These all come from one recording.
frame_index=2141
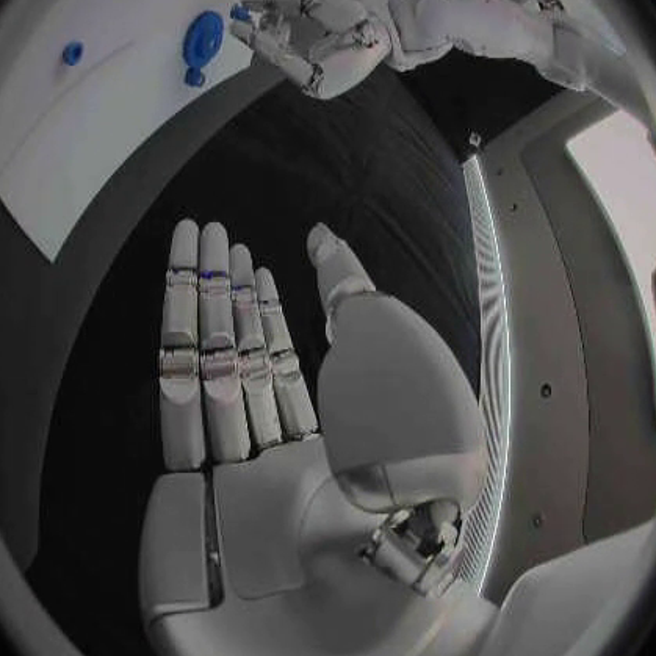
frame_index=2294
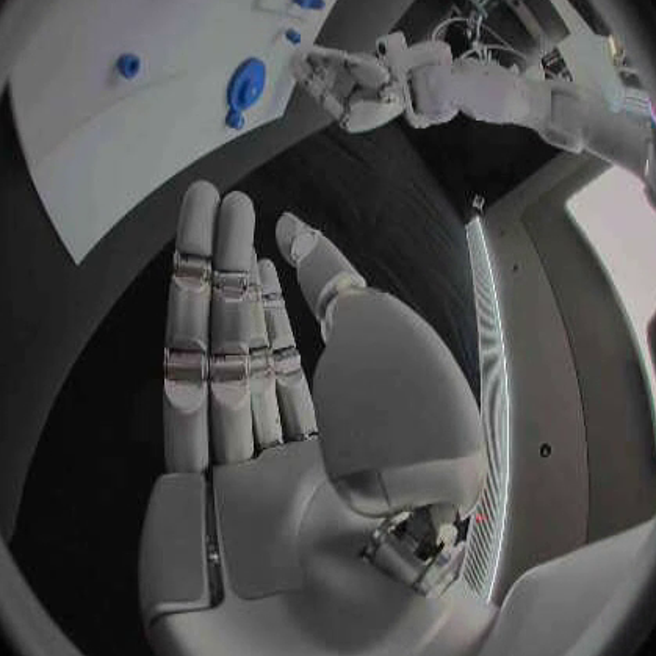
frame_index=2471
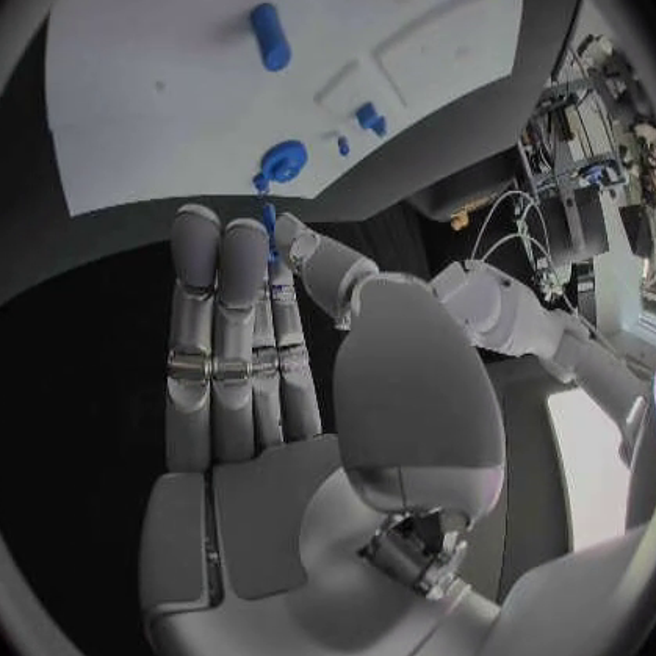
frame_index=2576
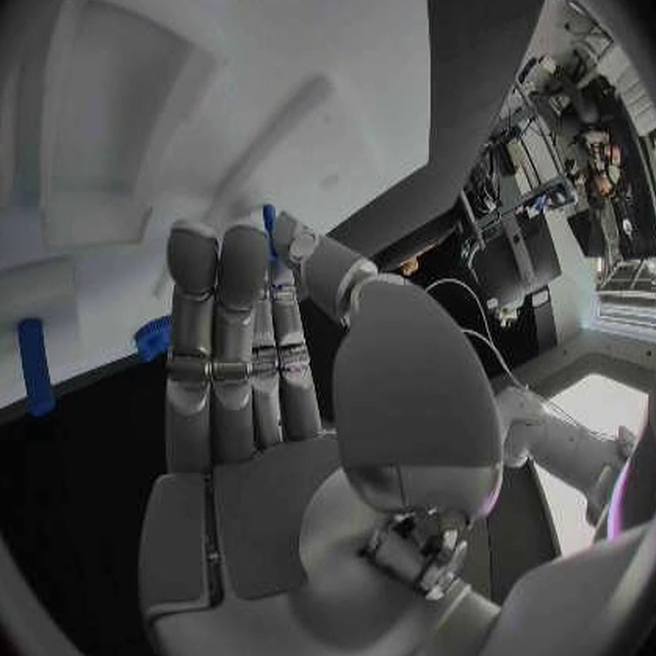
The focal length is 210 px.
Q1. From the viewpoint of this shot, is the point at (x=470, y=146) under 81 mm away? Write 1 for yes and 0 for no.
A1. 0

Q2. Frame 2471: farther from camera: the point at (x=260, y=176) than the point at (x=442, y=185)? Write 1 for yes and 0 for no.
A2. 0

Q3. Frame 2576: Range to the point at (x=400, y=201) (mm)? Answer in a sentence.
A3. From the lens, the point at (x=400, y=201) is about 261 mm away.

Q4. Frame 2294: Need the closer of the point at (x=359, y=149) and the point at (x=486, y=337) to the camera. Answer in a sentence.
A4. Of the point at (x=359, y=149) and the point at (x=486, y=337), the one in front from the camera's view is the point at (x=359, y=149).

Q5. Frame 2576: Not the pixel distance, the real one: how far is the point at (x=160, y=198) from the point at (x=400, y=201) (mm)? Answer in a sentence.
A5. The 3D distance between the point at (x=160, y=198) and the point at (x=400, y=201) comes to 277 mm.

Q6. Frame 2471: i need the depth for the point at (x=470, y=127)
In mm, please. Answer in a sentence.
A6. The z-distance from the camera to the point at (x=470, y=127) is 277 mm.

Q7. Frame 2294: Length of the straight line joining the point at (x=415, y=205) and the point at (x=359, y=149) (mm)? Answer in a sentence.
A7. Between the point at (x=415, y=205) and the point at (x=359, y=149), the distance is 668 mm.

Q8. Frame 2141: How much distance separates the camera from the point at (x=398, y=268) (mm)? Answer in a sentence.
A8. From the lens, the point at (x=398, y=268) is about 1094 mm away.

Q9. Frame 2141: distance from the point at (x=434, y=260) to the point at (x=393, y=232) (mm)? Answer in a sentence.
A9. Between the point at (x=434, y=260) and the point at (x=393, y=232), the distance is 416 mm.

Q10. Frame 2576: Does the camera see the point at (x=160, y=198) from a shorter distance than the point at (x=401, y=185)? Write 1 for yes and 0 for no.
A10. 1

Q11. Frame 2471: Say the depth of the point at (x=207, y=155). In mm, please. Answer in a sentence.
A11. The picture puts the point at (x=207, y=155) at a depth of 166 mm.

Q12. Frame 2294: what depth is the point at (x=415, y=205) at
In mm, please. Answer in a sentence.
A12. The point at (x=415, y=205) sits 1701 mm from the camera.

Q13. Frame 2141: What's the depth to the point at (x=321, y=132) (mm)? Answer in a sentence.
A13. The point at (x=321, y=132) has a depth from the camera of 954 mm.

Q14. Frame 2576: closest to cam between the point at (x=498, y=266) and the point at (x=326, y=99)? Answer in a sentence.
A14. From the camera's viewpoint, the closer of the point at (x=498, y=266) and the point at (x=326, y=99) is the point at (x=326, y=99).

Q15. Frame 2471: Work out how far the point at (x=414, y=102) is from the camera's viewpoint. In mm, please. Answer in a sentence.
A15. Seen from the camera, the point at (x=414, y=102) lies at a depth of 194 mm.

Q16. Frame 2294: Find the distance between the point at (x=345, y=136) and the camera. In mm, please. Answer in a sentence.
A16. The estimated depth of the point at (x=345, y=136) from the camera is 1342 mm.

